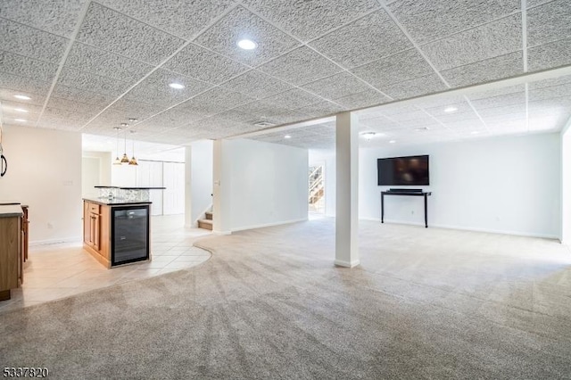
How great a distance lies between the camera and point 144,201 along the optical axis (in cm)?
480

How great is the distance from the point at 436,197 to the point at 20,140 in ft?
34.0

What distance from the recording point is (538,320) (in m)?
2.60

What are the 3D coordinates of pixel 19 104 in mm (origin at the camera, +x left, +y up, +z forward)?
(3887, 1243, 4098)

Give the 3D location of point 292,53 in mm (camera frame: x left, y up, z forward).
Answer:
(-60, 1225, 2527)

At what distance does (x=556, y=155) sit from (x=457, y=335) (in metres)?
6.77

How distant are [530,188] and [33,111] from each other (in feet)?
34.1

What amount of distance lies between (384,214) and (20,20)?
9.39m

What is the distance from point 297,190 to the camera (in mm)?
9727

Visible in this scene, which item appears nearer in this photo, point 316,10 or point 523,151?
point 316,10

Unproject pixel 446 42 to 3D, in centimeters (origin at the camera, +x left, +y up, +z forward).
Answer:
(-133, 122, 232)

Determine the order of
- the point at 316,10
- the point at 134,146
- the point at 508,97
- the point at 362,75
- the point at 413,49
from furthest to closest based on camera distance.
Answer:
the point at 134,146 > the point at 508,97 > the point at 362,75 > the point at 413,49 > the point at 316,10

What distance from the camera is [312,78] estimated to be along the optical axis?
3117 mm

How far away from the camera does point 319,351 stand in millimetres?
2107

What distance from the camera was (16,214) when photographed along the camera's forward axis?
304cm

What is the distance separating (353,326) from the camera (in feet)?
8.16

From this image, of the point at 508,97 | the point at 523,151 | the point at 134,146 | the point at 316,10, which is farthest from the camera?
the point at 134,146

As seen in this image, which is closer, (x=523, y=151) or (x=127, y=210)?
(x=127, y=210)

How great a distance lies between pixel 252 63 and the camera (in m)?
2.72

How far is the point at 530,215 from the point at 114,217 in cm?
904

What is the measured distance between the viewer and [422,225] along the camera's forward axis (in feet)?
28.3

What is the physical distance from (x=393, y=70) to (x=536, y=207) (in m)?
6.59
